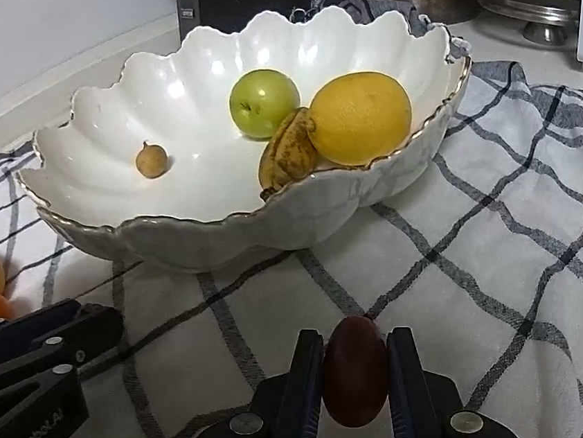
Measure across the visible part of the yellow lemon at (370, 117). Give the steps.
Physical span ≈ 5.5 cm
Edge pixels: (311, 121), (411, 115)
Span in pixels = √((411 - 311)² + (121 - 115)²) = 100 px
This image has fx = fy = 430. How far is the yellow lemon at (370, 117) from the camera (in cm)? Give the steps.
Depth = focal length × physical span / span in pixels = 430 × 5.5 / 100 = 23.6 cm
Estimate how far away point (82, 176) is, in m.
0.248
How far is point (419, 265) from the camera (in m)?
0.203
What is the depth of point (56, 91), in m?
0.435
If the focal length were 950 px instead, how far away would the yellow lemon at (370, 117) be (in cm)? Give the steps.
Depth = focal length × physical span / span in pixels = 950 × 5.5 / 100 = 52.2 cm
